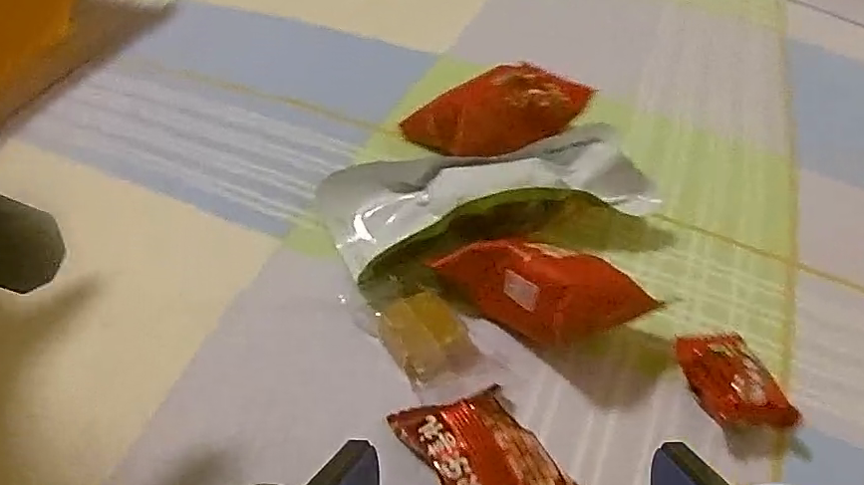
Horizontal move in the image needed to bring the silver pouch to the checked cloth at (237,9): left.
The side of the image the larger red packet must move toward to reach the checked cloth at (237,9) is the left.
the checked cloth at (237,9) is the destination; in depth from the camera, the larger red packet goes farther
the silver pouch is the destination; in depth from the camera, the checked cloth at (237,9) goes closer
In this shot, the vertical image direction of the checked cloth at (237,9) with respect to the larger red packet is up.
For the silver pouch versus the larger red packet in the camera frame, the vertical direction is up.
